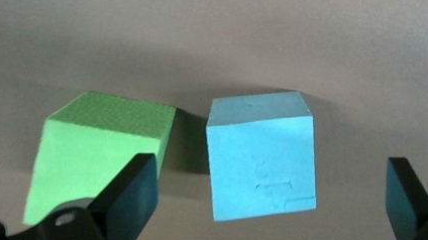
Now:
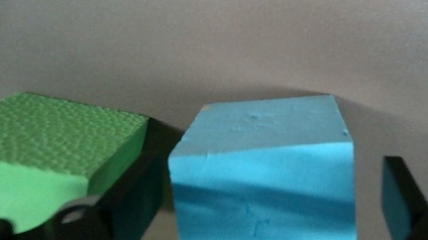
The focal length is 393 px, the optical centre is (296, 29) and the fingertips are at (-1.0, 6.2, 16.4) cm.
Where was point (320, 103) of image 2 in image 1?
[291, 96]
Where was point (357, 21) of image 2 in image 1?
[314, 43]
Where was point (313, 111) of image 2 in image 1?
[287, 100]
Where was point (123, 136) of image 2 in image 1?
[166, 119]
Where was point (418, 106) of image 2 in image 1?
[353, 97]
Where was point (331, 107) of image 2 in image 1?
[298, 98]
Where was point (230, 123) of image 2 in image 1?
[236, 109]
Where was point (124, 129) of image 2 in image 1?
[165, 114]
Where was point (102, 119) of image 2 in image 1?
[148, 108]
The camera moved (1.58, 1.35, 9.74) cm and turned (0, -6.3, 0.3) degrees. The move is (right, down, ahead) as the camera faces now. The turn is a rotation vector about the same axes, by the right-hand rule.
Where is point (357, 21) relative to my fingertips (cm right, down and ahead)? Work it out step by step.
Match in image 1: (314, 43)
Lens distortion: small
With the camera's turn undone = (314, 43) rotated by (0, 6.3, -0.3) degrees = (358, 43)
Disparity in y = 43 - 21 = 22 px
Pixels from centre = 43 - 29 = 14 px
Depth = (focal length × move down - pixels from centre × move ahead) / disparity = (393 × 1.35 - 14 × 9.74) / 22 = (530.55 - 136.36) / 22 = 394.19 / 22 = 17.9 cm
Right of the camera = (x - centre x) × depth / focal length = (357 - 296) × 17.9 / 393 = 2.8 cm
Down from the camera = (y - centre y) × depth / focal length = (21 - 29) × 17.9 / 393 = -0.4 cm
From the fingertips = (right, down, depth) - fingertips = (2.8, -0.4, 17.9) - (-1.0, 6.2, 16.4) = (3.8, -6.6, 1.5) cm
Is that point where the fingertips would close? no
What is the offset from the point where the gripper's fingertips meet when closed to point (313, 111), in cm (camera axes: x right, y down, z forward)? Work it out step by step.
Match in image 1: (287, 100)
Lens distortion: small
With the camera's turn undone = (287, 100) rotated by (0, 6.3, -0.3) degrees = (331, 100)
Disparity in x = 331 - 313 = 18 px
Pixels from centre = 331 - 296 = 35 px
Depth = (focal length × move right - pixels from centre × move ahead) / disparity = (393 × 1.58 - 35 × 9.74) / 18 = (620.94 - 340.9) / 18 = 280.04 / 18 = 15.6 cm
Right of the camera = (x - centre x) × depth / focal length = (313 - 296) × 15.6 / 393 = 0.7 cm
Down from the camera = (y - centre y) × depth / focal length = (111 - 29) × 15.6 / 393 = 3.3 cm
From the fingertips = (right, down, depth) - fingertips = (0.7, 3.3, 15.6) - (-1.0, 6.2, 16.4) = (1.7, -2.9, -0.8) cm
Is that point where the fingertips would close? no
